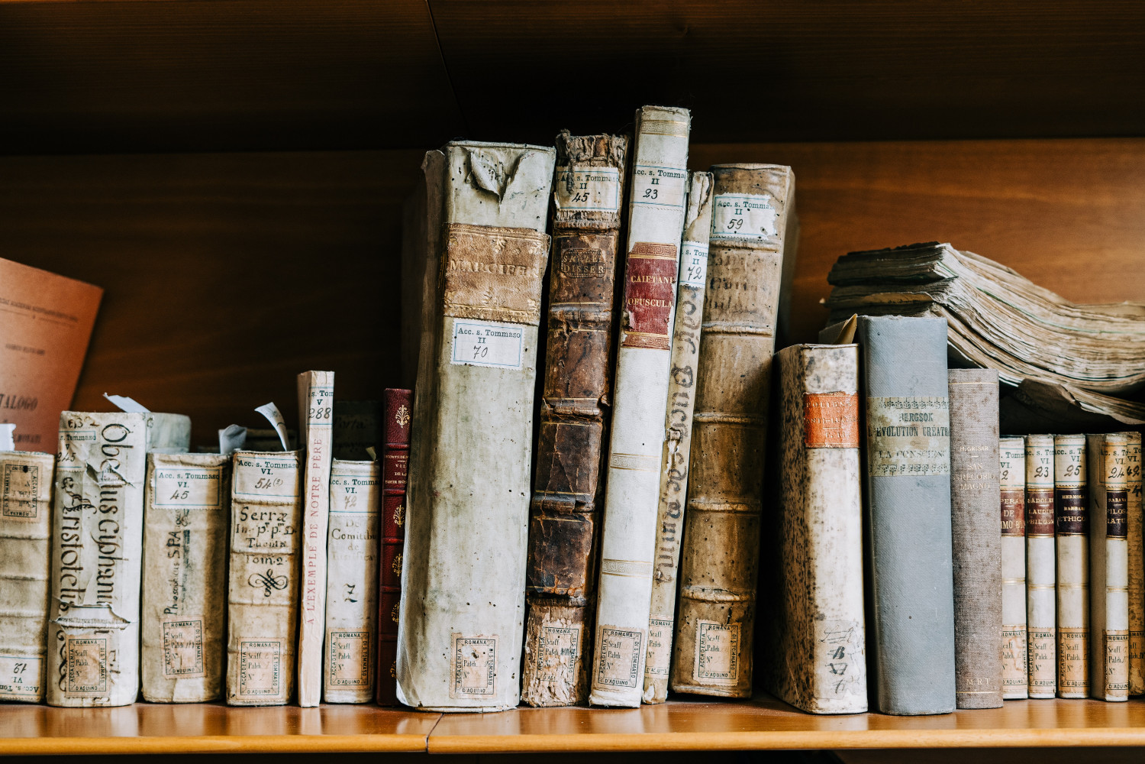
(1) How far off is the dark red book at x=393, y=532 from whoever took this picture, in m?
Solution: 0.568
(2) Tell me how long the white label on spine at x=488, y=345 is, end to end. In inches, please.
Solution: 1.6
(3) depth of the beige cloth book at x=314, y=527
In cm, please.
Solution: 56.3
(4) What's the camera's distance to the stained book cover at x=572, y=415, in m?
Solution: 0.566
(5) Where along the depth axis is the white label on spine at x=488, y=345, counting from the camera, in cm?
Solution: 56.0
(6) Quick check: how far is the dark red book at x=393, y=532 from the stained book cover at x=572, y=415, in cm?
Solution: 12.4
